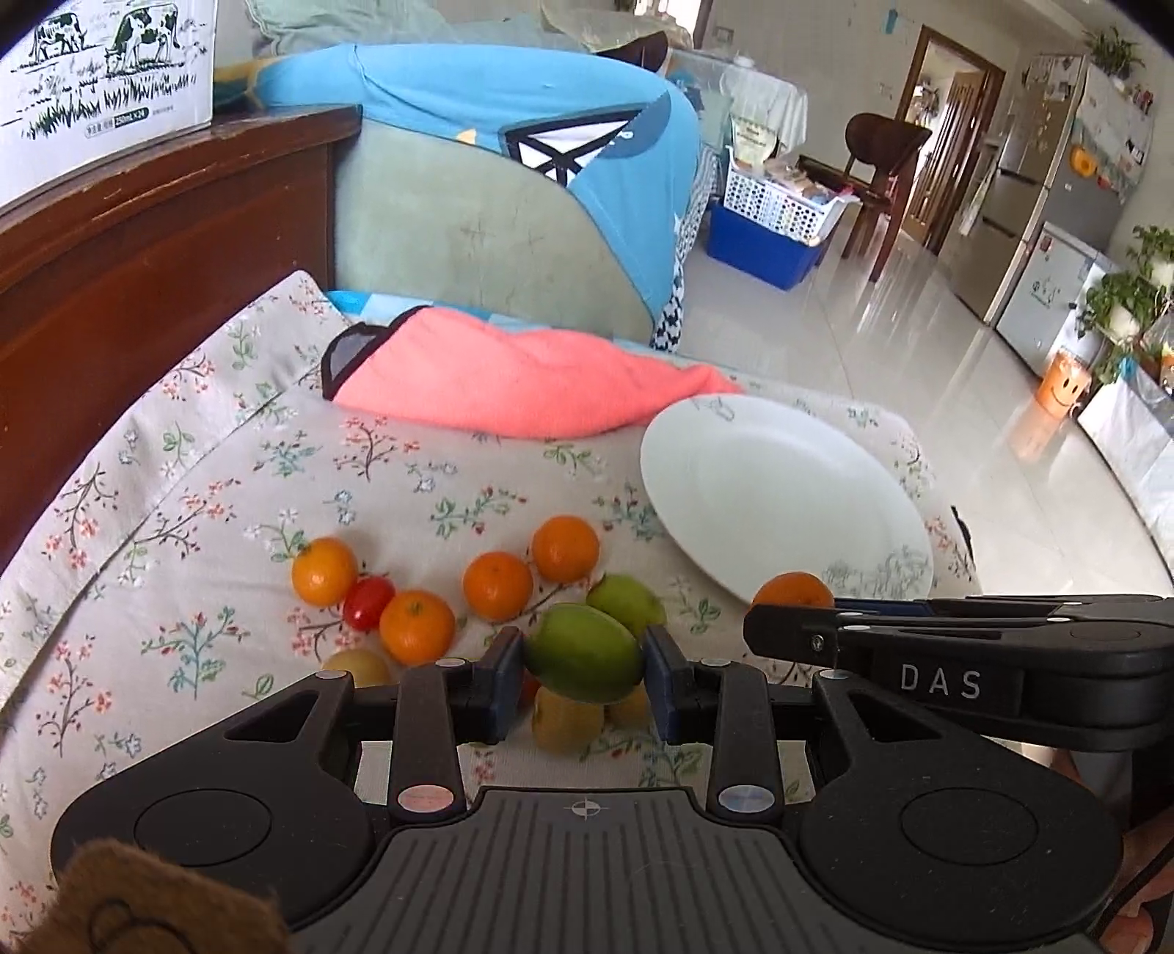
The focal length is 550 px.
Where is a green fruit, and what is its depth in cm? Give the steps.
Location: (580, 654)
Endpoints: (538, 623), (631, 690)
Size in the image = √((631 - 538)² + (690 - 623)²) = 115 px
Real size ≈ 3.0 cm
Distance from the camera = focal length × real size / size in the image = 550 × 3.0 / 115 = 14.3 cm
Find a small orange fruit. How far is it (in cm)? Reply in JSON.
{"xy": [323, 571], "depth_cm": 21.5}
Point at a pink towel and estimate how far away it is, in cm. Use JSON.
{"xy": [446, 369], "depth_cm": 33.5}
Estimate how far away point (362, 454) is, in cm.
29.8
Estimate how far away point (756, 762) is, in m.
0.069
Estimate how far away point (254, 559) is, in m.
0.233
